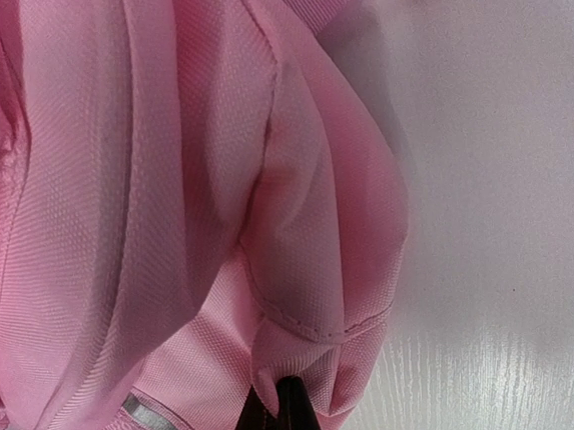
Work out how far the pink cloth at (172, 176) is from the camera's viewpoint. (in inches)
Around 2.5 in.

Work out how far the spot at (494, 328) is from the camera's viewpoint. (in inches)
Around 3.7 in.

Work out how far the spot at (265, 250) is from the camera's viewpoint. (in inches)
Around 3.0 in.

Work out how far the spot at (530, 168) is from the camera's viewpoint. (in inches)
Around 3.2 in.

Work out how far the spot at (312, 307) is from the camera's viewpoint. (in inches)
Around 3.1 in.

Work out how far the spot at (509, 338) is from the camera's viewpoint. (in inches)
Around 3.6 in.

